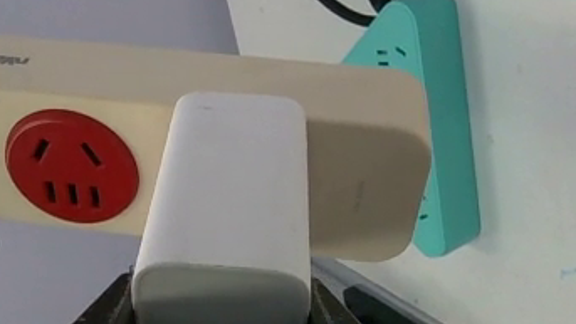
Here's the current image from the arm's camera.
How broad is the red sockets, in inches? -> 1.4 inches
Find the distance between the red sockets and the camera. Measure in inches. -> 6.8 inches
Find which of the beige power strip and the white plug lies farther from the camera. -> the beige power strip
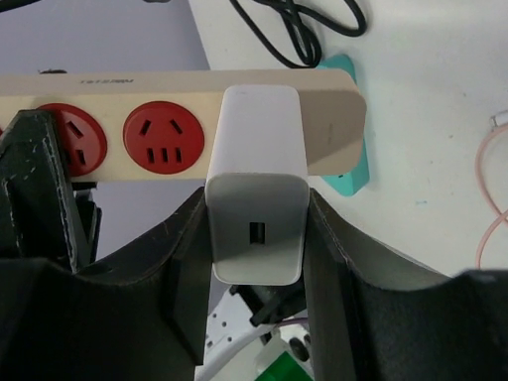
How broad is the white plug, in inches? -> 1.2 inches
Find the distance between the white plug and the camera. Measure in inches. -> 4.6 inches
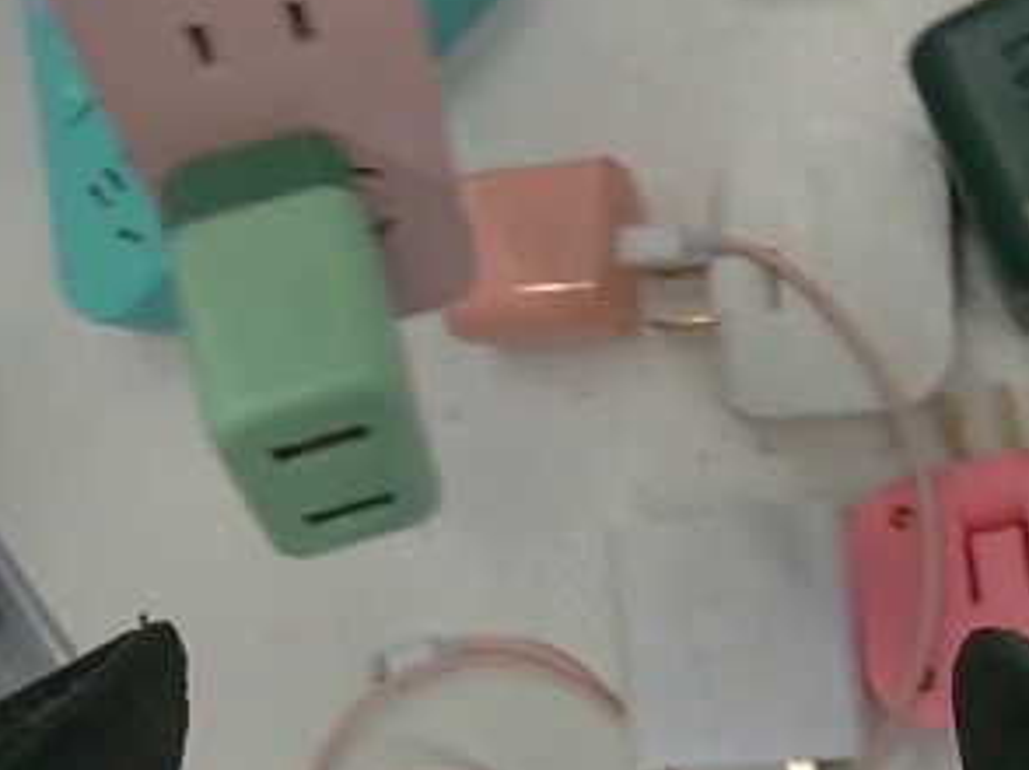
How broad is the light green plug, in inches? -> 1.0 inches
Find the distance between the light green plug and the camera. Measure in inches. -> 6.5 inches
